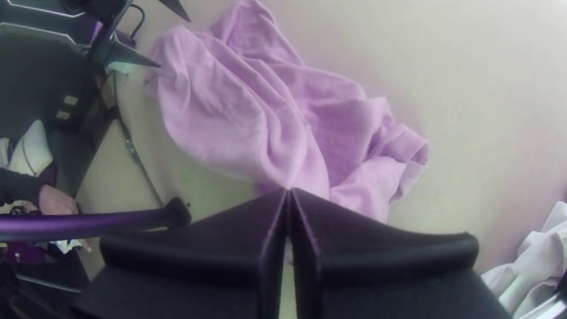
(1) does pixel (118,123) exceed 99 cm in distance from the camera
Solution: no
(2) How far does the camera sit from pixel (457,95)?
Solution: 25.0 cm
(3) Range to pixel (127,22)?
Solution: 48.4 cm
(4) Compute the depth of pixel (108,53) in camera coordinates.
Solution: 26.4 cm
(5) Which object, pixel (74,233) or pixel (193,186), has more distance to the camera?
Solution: pixel (193,186)
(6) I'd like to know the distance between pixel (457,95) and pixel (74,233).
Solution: 45.4 cm
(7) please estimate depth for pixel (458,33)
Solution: 24.6 cm
